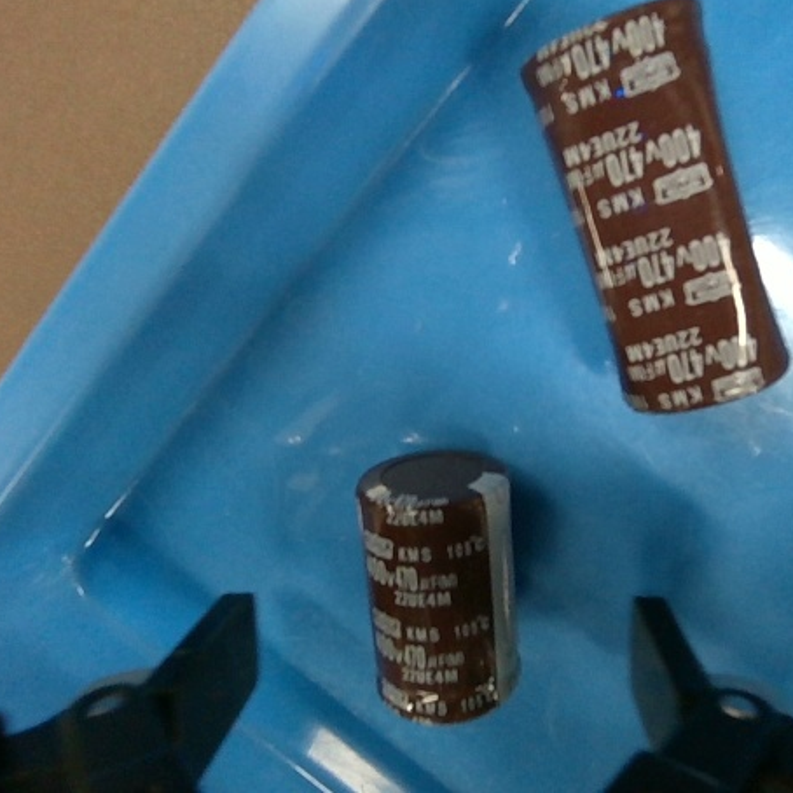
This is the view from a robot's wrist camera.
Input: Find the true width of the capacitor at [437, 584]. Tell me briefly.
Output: It measures about 1.1 inches.
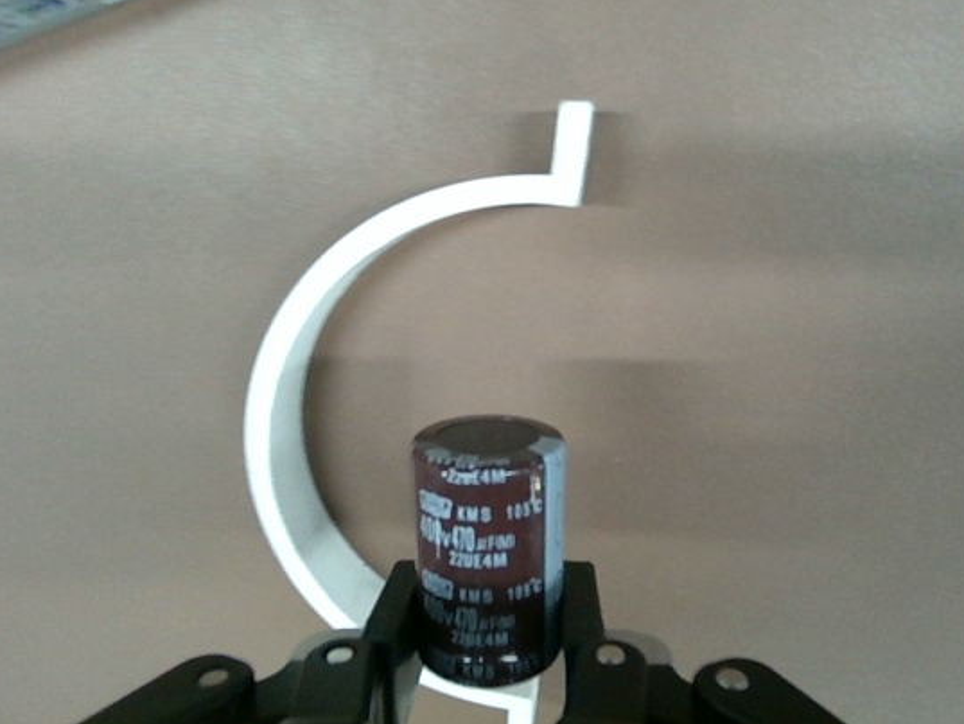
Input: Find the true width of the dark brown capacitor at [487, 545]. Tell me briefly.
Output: It measures about 1.1 inches.
